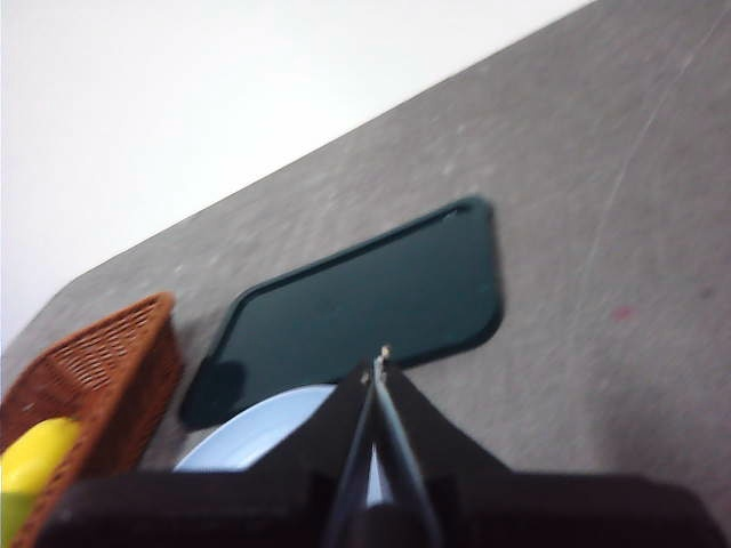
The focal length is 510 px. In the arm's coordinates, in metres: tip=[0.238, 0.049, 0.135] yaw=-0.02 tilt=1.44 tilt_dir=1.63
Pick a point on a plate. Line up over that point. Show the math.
Plate: at (246, 438)
Going straight down, the gripper lands: below the image
Error right in the image ≈ -0.135 m
Error up in the image ≈ 0.117 m
Image right, in the arm's axes = (cos(yaw), sin(yaw)) = (cos(-0.02), sin(-0.02)) = (1.000, -0.020)
Image up, in the arm's axes = (-sin(yaw), cos(yaw)) = (0.020, 1.000)
Move = error right × image right + error up × image up = -0.135 × (1.000, -0.020) + 0.117 × (0.020, 1.000) = (-0.133, 0.120) m
Goal = tip + move = (0.238, 0.049) + (-0.133, 0.120) = (0.105, 0.169) m
Distance to move = √((-0.133)² + 0.120²) = 0.179 m
Lined up before the move (within 0.02 m)? 0.179 ≥ 0.02, so no
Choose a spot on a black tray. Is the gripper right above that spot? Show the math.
Black tray: at (366, 301)
Going straight down, the gripper lands: below the image
Error right in the image ≈ -0.068 m
Error up in the image ≈ 0.232 m
Image right, in the arm's axes = (cos(yaw), sin(yaw)) = (cos(-0.02), sin(-0.02)) = (1.000, -0.020)
Image up, in the arm's axes = (-sin(yaw), cos(yaw)) = (0.020, 1.000)
Move = error right × image right + error up × image up = -0.068 × (1.000, -0.020) + 0.232 × (0.020, 1.000) = (-0.063, 0.233) m
Goal = tip + move = (0.238, 0.049) + (-0.063, 0.233) = (0.175, 0.282) m
Distance to move = √((-0.063)² + 0.233²) = 0.241 m
Lined up (within 0.02 m)? 0.241 ≥ 0.02, so no
